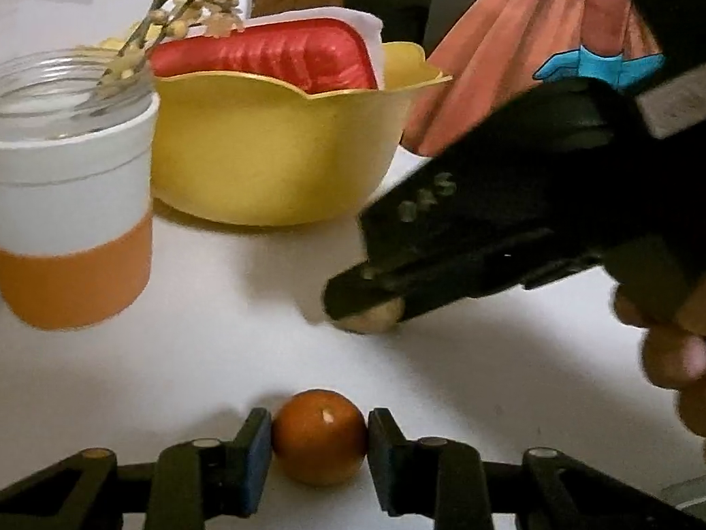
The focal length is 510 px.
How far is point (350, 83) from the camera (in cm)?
24.2
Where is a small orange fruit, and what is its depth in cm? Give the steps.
Location: (319, 445)
Endpoints: (319, 389), (319, 488)
Size in the image = 488 - 389 = 99 px
Actual size ≈ 3.2 cm
Depth = focal length * actual size / size in the image = 510 * 3.2 / 99 = 16.5 cm
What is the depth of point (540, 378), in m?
0.222
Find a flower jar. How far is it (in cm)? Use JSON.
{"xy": [66, 209], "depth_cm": 16.8}
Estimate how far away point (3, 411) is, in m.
0.164
